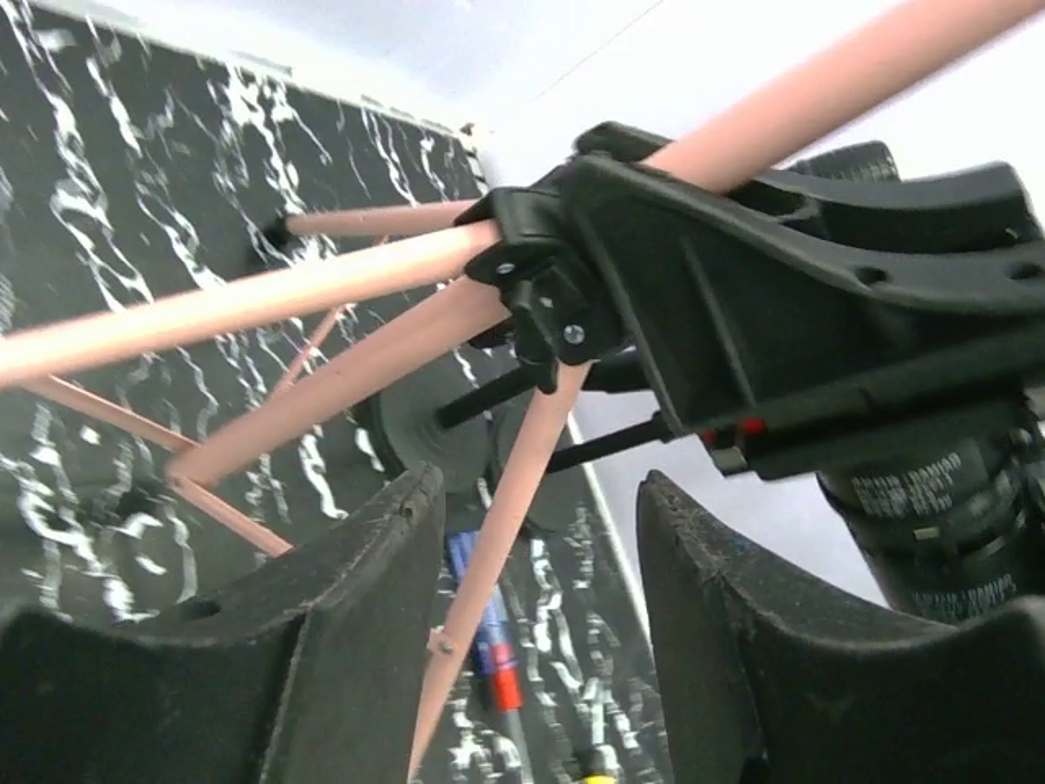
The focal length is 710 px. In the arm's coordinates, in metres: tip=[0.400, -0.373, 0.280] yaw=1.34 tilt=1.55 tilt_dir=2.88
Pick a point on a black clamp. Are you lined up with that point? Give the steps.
Black clamp: at (564, 327)
Where the gripper would land if it went straight down: (43, 694)
Error right in the picture: about 0.018 m
Error up in the picture: about 0.062 m
Picture right, in the arm's axes = (cos(yaw), sin(yaw)) = (cos(1.34), sin(1.34)) = (0.229, 0.973)
Picture up, in the arm's axes = (-sin(yaw), cos(yaw)) = (-0.973, 0.229)
Move = error right * picture right + error up * picture up = 0.018 * (0.229, 0.973) + 0.062 * (-0.973, 0.229) = (-0.056, 0.032) m
Target = tip + move = (0.400, -0.373) + (-0.056, 0.032) = (0.344, -0.341) m
Distance to move = sqrt((-0.056)^2 + 0.032^2) = 0.064 m
Lined up (within 0.02 m)? 0.064 >= 0.02, so no
